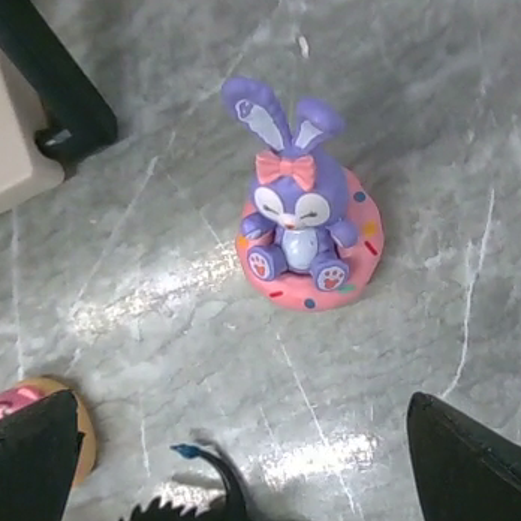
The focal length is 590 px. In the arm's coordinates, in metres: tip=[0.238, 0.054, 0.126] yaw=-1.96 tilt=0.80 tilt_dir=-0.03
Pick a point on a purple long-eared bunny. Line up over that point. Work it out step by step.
Purple long-eared bunny: pixel (300, 184)
Where the gripper would land: (346, 340)
Offset right in the picture ≈ -0.005 m
Offset up in the picture ≈ 0.062 m
Picture right, in the arm's axes = (cos(yaw), sin(yaw)) = (cos(-1.96), sin(-1.96)) = (-0.379, -0.925)
Picture up, in the arm's axes = (-sin(yaw), cos(yaw)) = (0.925, -0.379)
Move = offset right × picture right + offset up × picture up = -0.005 × (-0.379, -0.925) + 0.062 × (0.925, -0.379) = (0.059, -0.019) m
Goal = tip + move = (0.238, 0.054) + (0.059, -0.019) = (0.297, 0.035) m
Distance to move = √(0.059² + (-0.019)²) = 0.062 m
Lined up before the move (within 0.02 m)? 0.062 ≥ 0.02, so no
